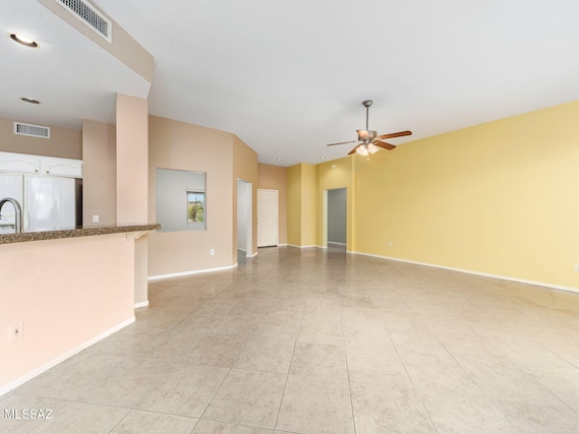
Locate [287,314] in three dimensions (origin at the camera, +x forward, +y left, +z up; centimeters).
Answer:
(289, 3, -121)

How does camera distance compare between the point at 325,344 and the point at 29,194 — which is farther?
the point at 29,194

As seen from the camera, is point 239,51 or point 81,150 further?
point 81,150

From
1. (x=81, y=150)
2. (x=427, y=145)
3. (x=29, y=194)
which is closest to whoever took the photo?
(x=29, y=194)

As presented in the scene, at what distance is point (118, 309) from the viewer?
8.20 feet

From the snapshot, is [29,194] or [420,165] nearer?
[29,194]

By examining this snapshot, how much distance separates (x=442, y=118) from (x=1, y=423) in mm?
6234

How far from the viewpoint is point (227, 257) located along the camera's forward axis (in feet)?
16.8

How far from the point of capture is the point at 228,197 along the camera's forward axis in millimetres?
5059

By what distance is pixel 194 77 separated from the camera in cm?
301

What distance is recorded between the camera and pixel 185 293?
359 centimetres

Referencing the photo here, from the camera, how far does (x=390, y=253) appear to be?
20.4 ft

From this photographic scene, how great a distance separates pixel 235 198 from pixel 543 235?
573 centimetres

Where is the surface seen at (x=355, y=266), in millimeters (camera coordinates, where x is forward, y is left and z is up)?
(5469, -1542, -1166)

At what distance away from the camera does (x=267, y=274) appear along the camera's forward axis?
472 cm

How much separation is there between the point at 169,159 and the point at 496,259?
6.44 metres

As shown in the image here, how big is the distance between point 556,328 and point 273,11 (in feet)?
14.1

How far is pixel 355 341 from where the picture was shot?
230cm

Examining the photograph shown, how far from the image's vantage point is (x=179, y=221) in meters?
4.47

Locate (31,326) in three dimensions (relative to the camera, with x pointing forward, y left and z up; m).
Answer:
(1.73, 1.92, -0.82)

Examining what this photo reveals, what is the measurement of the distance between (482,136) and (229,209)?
5.32 metres

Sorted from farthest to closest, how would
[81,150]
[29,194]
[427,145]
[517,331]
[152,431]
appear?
[427,145] > [81,150] > [29,194] > [517,331] > [152,431]

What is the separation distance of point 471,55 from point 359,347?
11.0 feet
